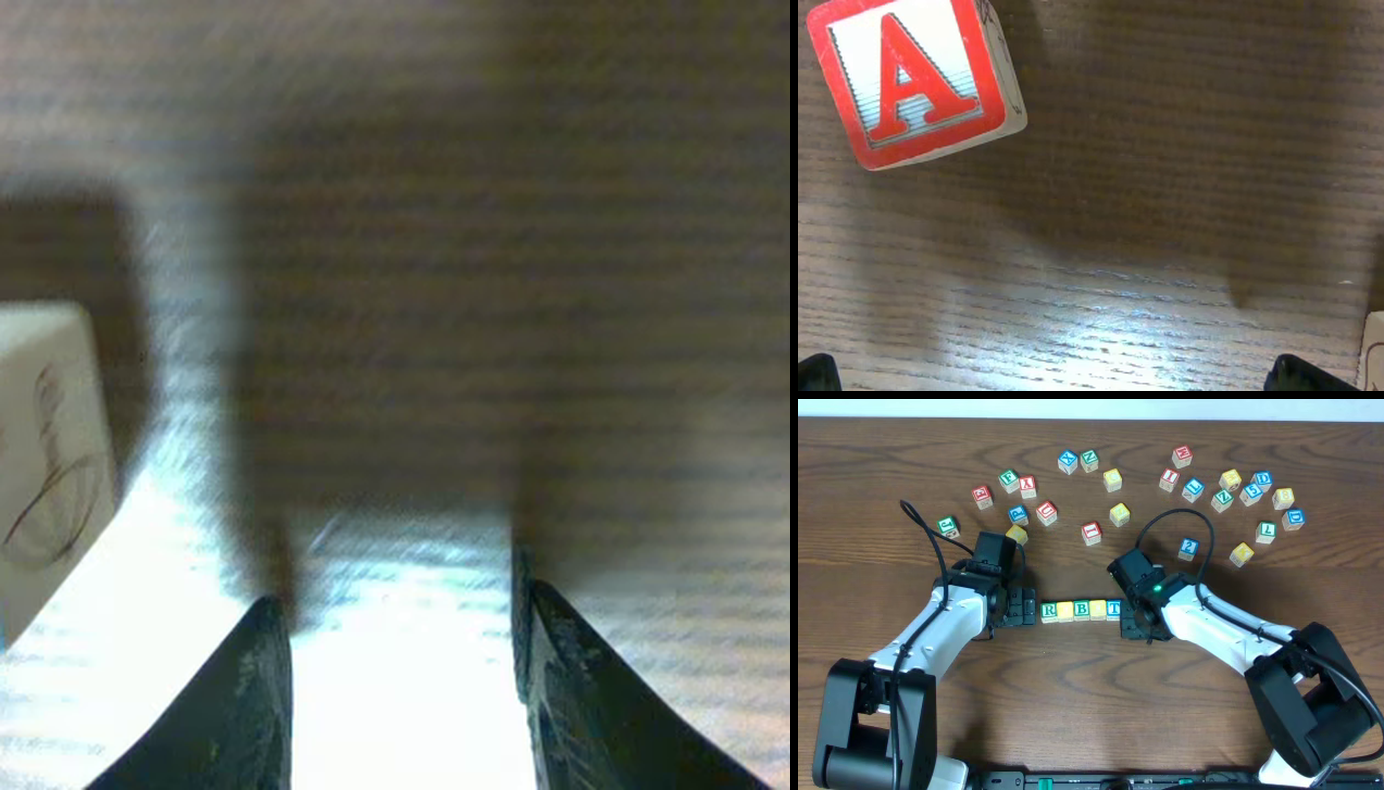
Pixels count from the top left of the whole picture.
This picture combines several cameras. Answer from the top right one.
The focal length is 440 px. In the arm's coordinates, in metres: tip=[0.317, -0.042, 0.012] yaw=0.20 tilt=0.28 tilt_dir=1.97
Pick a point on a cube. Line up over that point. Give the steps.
Cube: at (916, 70)
Going straight down, the gripper lands at: (1050, 335)
Gap right in the picture ≈ -0.023 m
Gap up in the picture ≈ 0.064 m
Picture right, in the arm's axes = (cos(yaw), sin(yaw)) = (cos(0.20), sin(0.20)) = (0.980, 0.199)
Picture up, in the arm's axes = (-sin(yaw), cos(yaw)) = (-0.199, 0.980)
Move = gap right × picture right + gap up × picture up = -0.023 × (0.980, 0.199) + 0.064 × (-0.199, 0.980) = (-0.035, 0.058) m
New position = tip + move = (0.317, -0.042) + (-0.035, 0.058) = (0.282, 0.016) m
Length of the move = √((-0.035)² + 0.058²) = 0.068 m
Lined up already (within 0.02 m)? 0.068 ≥ 0.02, so no
